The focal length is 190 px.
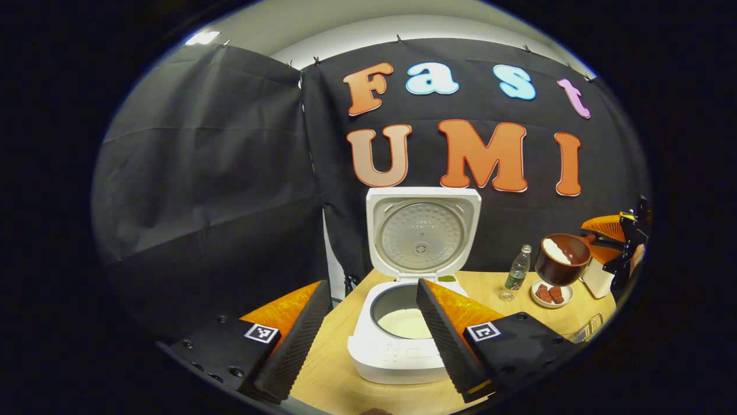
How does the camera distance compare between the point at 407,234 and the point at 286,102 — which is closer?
the point at 407,234

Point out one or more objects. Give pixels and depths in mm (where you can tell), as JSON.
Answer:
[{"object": "dark wooden spoon", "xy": [560, 259]}, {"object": "white rice cooker", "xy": [398, 346]}, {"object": "wooden table", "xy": [327, 370]}, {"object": "plastic bottle", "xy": [519, 269], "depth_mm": 392}, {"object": "white container", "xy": [596, 279]}, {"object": "wire rack", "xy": [588, 329]}]

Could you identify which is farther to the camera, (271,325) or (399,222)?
(399,222)

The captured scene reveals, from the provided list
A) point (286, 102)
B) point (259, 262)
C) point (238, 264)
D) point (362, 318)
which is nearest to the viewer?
point (362, 318)

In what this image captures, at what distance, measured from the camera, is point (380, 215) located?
0.385 m

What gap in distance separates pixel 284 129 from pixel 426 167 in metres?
0.691

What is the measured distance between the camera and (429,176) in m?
0.709

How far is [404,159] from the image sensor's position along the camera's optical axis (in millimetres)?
747

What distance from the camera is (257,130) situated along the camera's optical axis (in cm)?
62.5

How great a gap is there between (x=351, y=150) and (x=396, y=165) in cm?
26.2

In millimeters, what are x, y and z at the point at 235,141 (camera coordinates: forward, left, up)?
(529, 500, 283)

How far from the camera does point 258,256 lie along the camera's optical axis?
0.634 m

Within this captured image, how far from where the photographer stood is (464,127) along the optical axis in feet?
1.885

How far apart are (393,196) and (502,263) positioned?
0.671 metres

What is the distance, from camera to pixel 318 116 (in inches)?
35.46

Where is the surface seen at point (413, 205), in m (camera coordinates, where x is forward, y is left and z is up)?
(0.359, -0.089, 0.005)

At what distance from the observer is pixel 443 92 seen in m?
0.579

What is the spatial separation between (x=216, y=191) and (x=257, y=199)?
7.37 inches
